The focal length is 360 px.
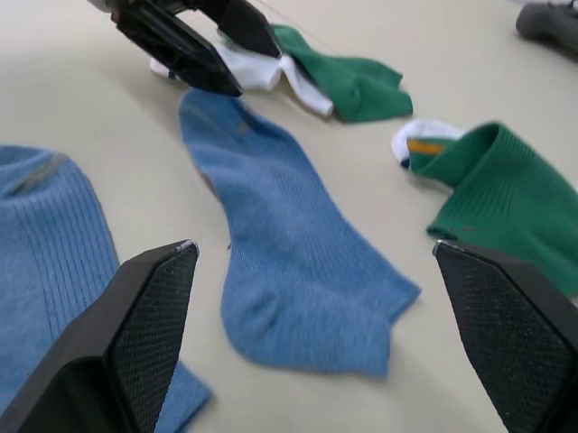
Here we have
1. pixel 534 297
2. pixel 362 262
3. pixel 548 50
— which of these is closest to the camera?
pixel 534 297

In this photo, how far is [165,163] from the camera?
0.237 meters

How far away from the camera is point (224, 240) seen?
0.202 meters

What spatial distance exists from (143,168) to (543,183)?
259mm

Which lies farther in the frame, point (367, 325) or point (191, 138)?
point (191, 138)

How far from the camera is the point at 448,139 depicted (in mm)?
249

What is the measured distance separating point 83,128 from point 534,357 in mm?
284

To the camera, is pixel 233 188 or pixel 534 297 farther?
pixel 233 188

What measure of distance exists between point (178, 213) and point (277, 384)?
0.113m

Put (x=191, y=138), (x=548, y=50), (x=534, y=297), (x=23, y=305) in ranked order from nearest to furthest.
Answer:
(x=534, y=297)
(x=23, y=305)
(x=191, y=138)
(x=548, y=50)

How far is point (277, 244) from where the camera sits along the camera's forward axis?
199 mm

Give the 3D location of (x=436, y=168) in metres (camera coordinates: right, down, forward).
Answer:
(0.102, -0.032, 0.242)

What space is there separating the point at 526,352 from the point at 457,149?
19.6 centimetres

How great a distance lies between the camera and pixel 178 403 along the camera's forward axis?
0.139 m

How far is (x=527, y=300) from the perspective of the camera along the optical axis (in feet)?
0.217

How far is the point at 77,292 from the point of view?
169 millimetres

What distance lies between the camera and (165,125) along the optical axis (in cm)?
26.3

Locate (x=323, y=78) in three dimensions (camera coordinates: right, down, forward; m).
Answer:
(0.030, -0.115, 0.298)

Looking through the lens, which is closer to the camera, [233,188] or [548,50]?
[233,188]

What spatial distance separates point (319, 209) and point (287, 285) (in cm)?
5.7

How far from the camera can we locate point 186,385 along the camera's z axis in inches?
5.66

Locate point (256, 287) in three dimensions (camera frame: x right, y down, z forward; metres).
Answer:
(-0.016, 0.037, 0.179)

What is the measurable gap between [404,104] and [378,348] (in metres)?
0.218
